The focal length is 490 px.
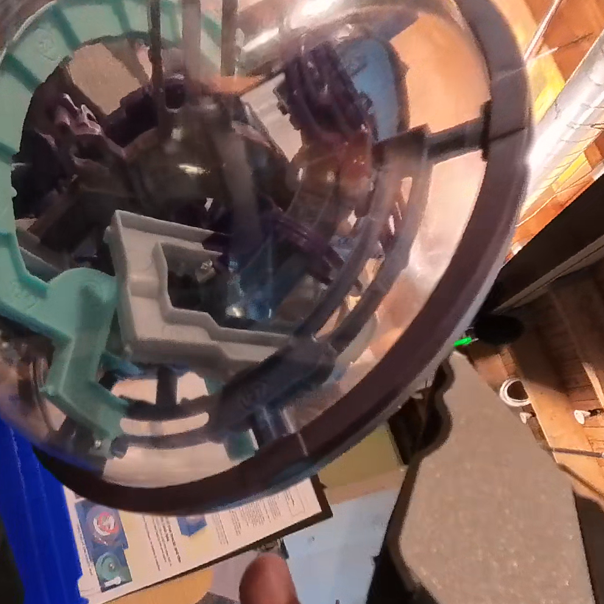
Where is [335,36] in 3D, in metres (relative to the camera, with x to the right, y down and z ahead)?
(0.005, -0.051, 0.110)

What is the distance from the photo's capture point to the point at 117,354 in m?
0.09

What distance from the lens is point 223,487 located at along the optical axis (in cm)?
9.5

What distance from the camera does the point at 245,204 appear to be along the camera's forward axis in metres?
0.10

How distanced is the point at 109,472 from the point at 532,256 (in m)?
4.13

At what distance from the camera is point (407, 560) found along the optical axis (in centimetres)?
7.0

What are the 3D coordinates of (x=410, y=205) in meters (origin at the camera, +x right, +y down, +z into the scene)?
(0.018, -0.017, 0.101)

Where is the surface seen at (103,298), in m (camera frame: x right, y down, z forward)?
(-0.040, -0.001, 0.095)

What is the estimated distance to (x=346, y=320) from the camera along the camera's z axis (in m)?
0.10

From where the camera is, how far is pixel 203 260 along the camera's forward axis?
9.8 cm

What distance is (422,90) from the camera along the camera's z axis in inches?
4.22

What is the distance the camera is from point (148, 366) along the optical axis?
9.5 cm

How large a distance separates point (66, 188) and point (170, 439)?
58 millimetres

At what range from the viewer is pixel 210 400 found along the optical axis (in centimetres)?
9.5
